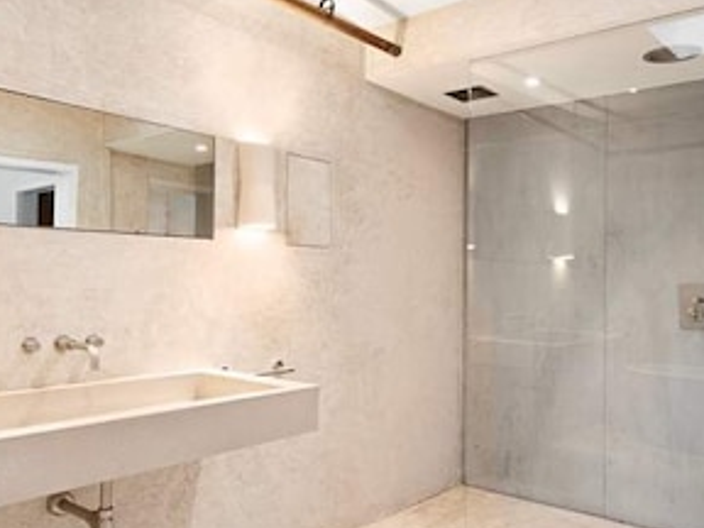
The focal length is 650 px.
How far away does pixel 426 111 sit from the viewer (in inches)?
152

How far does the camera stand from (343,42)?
10.7ft

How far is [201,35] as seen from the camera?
261 centimetres

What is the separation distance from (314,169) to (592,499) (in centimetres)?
224

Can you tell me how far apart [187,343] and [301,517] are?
1.09 meters

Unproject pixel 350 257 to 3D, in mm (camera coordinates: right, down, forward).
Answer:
(-4, -26, 3331)

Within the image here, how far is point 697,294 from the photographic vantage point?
10.2 feet

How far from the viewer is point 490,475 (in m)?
3.88

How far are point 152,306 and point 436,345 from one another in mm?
2000

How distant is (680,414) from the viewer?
10.3 ft

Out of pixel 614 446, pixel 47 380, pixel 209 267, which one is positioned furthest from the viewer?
pixel 614 446

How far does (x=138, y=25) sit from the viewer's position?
94.3 inches

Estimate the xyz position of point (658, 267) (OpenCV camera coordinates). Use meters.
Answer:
(1.53, 0.02, 3.20)

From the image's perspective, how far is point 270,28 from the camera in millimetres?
2883

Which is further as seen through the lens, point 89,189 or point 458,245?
point 458,245

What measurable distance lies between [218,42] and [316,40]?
60 centimetres

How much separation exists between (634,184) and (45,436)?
9.29 feet

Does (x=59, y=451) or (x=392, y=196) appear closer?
(x=59, y=451)

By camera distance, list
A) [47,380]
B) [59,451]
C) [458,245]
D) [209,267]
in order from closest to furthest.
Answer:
[59,451] → [47,380] → [209,267] → [458,245]

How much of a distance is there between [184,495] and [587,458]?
2100mm

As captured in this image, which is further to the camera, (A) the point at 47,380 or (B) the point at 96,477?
(A) the point at 47,380

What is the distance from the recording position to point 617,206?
3.26m

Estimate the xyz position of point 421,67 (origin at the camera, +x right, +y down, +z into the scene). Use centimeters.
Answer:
(35, -97, 323)
